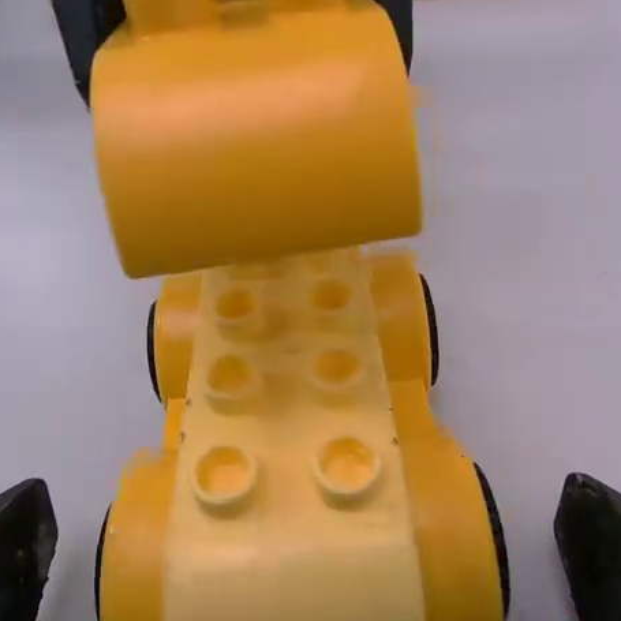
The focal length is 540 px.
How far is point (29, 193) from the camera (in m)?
0.212
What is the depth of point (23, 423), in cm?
13.2
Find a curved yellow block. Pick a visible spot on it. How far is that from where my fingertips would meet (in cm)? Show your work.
Where the fingertips would meet: pixel (307, 507), depth ≈ 9.5 cm
Curved yellow block: pixel (254, 141), depth ≈ 5.4 cm
Forward = object depth − fingertip depth = 5.4 − 9.5 = -4.1 cm
Right of the fingertips ≈ -0.6 cm
Down from the fingertips ≈ -5.2 cm
Distance = √(forward² + right² + down²) = √((-4.1)² + (-0.6)² + (-5.2)²) = 6.6 cm
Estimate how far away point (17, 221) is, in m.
0.198
